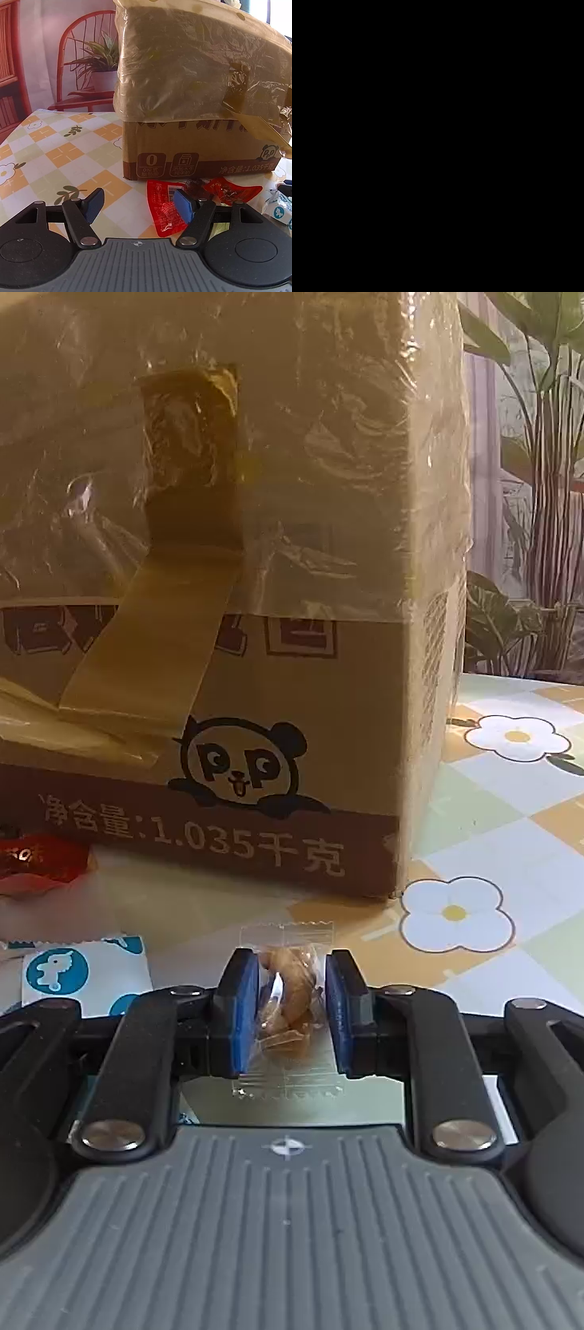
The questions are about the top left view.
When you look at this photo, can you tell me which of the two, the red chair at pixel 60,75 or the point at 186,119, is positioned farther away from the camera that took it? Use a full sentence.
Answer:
Seen from the camera, of the red chair at pixel 60,75 and the point at 186,119 the further one is the red chair at pixel 60,75.
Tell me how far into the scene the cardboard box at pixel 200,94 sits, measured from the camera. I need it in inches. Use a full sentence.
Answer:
The camera is separated from the cardboard box at pixel 200,94 by 6.3 in.
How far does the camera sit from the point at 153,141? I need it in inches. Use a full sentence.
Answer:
The distance from the camera to the point at 153,141 is 7.6 in.
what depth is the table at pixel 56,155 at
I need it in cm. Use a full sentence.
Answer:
The depth of the table at pixel 56,155 is 26.6 cm.
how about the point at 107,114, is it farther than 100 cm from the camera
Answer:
no
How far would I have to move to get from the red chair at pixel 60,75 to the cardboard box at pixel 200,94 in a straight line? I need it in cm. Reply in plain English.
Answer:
Straight-line distance, the red chair at pixel 60,75 to the cardboard box at pixel 200,94: 52.5 cm.
